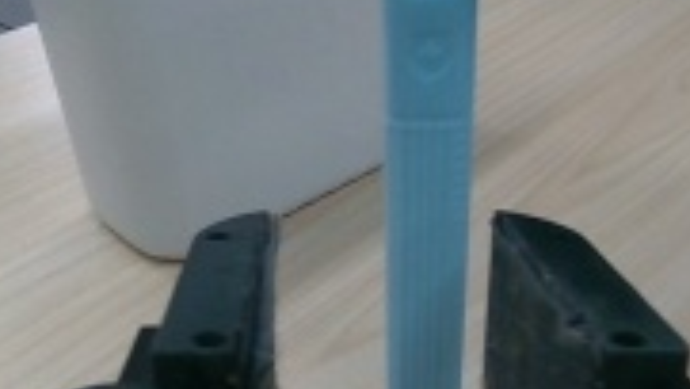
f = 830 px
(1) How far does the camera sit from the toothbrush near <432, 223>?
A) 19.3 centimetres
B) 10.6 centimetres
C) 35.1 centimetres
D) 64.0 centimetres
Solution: B) 10.6 centimetres
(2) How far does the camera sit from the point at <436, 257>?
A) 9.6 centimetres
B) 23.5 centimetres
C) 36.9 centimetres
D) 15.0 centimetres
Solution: A) 9.6 centimetres
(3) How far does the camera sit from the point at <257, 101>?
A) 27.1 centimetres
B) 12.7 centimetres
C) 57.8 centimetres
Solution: A) 27.1 centimetres
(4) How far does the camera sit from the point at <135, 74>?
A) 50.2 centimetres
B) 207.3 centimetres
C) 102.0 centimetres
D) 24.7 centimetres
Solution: D) 24.7 centimetres
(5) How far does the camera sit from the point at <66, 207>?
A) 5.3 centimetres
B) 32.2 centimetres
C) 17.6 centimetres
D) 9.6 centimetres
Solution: B) 32.2 centimetres
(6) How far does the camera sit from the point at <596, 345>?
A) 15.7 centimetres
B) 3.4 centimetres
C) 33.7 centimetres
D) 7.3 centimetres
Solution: D) 7.3 centimetres
